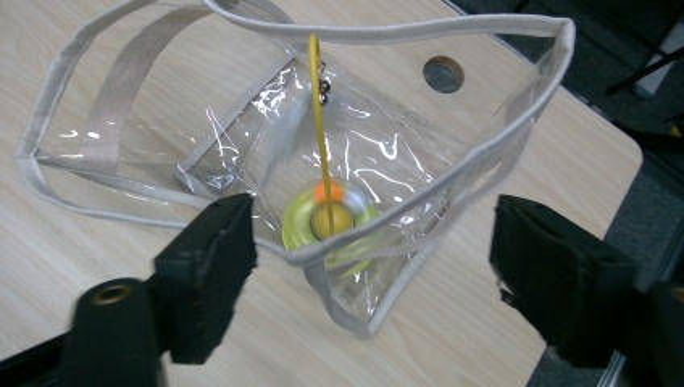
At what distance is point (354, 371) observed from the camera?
1.063 ft

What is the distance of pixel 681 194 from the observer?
3.712ft

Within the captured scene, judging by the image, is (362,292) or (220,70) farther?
(220,70)

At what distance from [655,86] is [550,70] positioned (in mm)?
1406

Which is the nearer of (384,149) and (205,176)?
(205,176)

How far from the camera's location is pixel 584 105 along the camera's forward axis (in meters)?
0.420

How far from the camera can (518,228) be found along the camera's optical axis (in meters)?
0.084

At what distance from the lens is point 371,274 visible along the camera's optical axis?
0.342 m

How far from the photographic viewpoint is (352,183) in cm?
36.3

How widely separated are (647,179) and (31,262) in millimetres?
1517

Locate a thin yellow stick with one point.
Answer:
(321, 121)

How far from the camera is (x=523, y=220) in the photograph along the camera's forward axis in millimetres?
82

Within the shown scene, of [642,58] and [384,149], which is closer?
[384,149]

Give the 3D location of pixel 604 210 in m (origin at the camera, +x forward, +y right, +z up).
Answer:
(0.390, 0.295, -0.019)

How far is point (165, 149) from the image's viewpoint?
35.0 cm

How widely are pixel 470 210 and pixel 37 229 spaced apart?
0.421 meters

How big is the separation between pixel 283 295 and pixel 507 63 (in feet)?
1.215

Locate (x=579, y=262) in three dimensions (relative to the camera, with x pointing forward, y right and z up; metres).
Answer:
(0.065, 0.045, -0.013)
